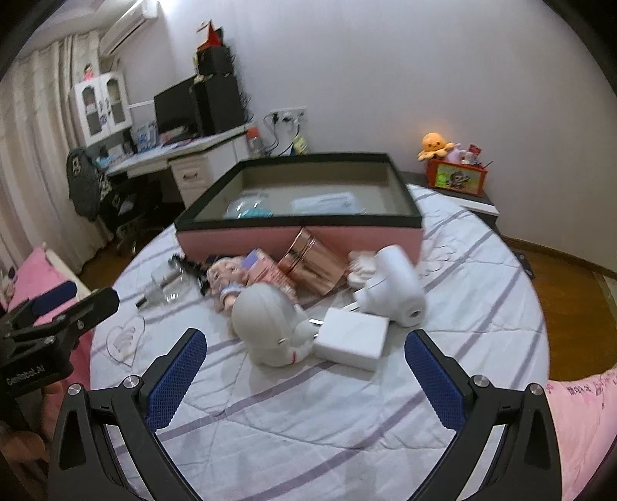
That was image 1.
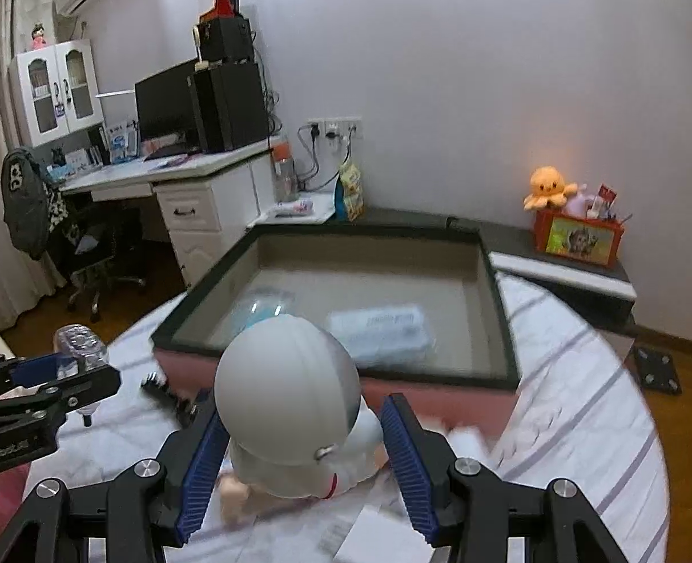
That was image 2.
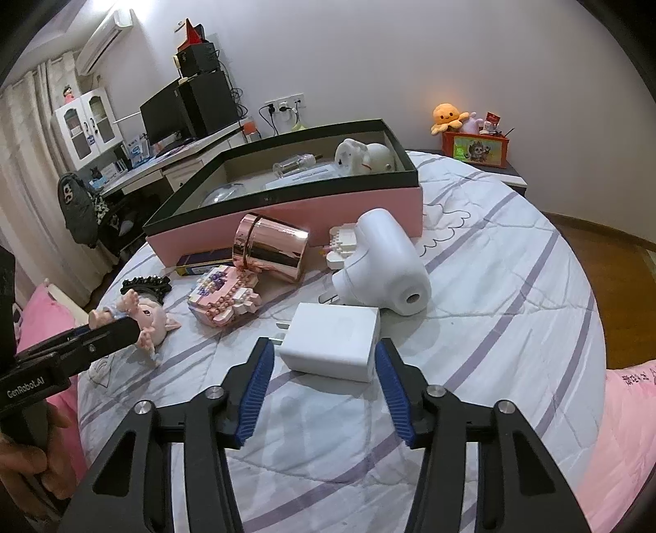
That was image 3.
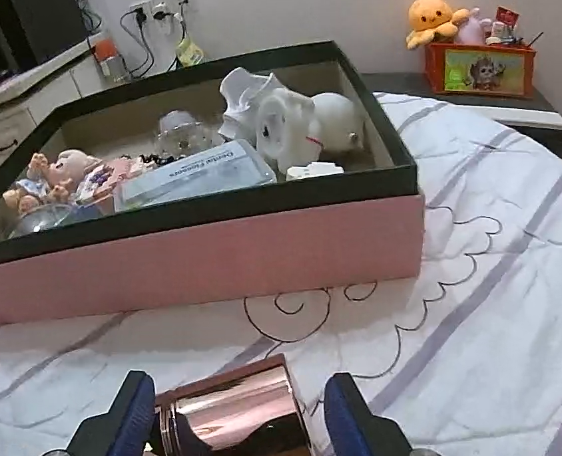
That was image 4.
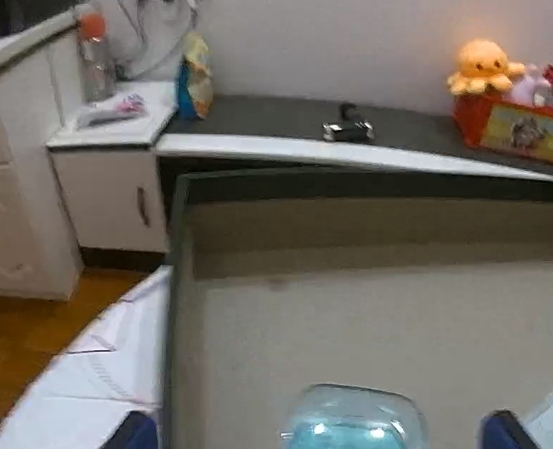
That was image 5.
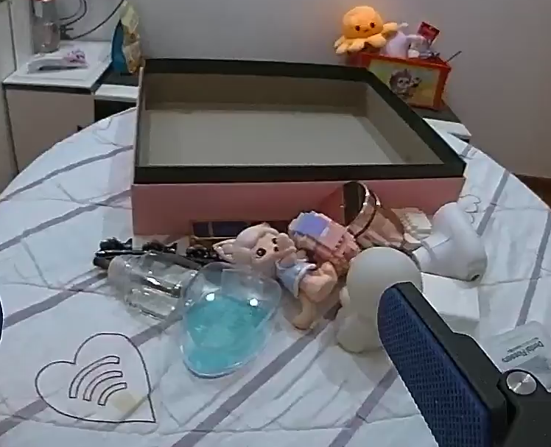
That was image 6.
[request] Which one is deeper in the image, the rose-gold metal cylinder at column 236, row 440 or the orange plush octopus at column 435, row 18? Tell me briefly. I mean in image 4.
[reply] The orange plush octopus.
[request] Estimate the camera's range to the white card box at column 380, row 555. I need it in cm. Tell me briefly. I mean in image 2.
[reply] 14.3 centimetres or so.
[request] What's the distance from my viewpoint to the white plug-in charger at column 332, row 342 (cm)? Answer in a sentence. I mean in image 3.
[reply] It's about 12.8 centimetres away.
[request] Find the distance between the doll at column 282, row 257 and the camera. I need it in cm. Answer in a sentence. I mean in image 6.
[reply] It's roughly 29.3 centimetres from the lens.
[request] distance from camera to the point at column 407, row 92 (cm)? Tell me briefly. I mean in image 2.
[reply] Approximately 123.1 centimetres.
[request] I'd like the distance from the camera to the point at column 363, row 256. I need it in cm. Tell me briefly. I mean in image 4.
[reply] Maybe 18.2 centimetres.
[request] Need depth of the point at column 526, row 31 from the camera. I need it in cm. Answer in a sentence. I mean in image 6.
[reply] The camera is 150.0 centimetres from the point at column 526, row 31.
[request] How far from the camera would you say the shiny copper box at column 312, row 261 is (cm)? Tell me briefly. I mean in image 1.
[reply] Looks like 20.8 centimetres.
